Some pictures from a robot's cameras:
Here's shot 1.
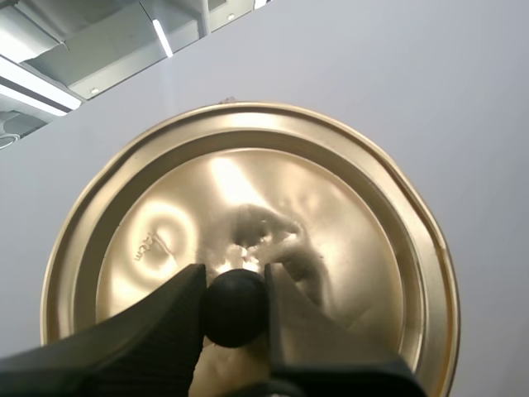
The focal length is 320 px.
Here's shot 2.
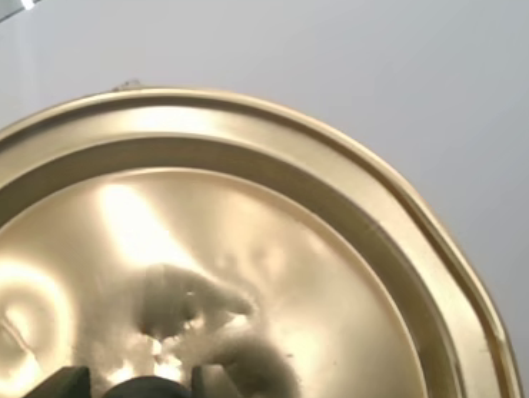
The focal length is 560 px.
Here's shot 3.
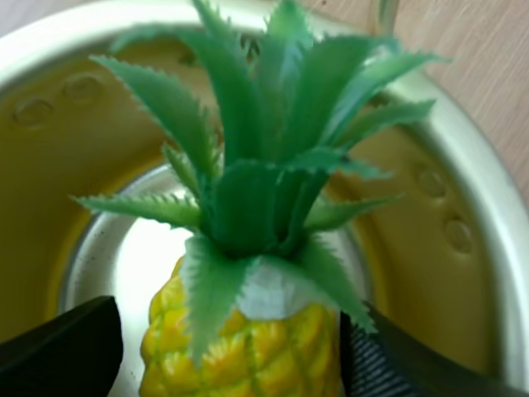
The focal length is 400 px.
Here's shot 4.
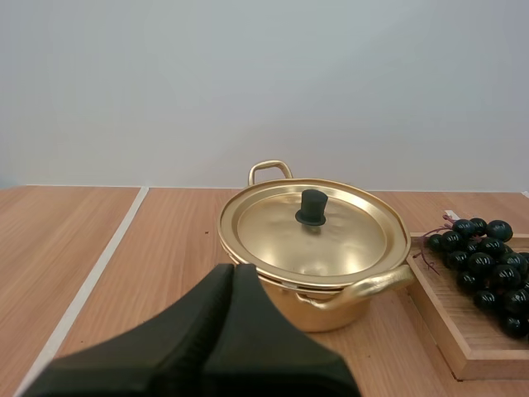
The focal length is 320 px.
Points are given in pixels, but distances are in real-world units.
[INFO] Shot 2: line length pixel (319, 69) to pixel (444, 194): 11 cm
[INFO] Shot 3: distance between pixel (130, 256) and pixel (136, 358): 4 cm
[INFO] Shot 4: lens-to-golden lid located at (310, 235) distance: 27 cm
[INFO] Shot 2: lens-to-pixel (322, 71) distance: 37 cm
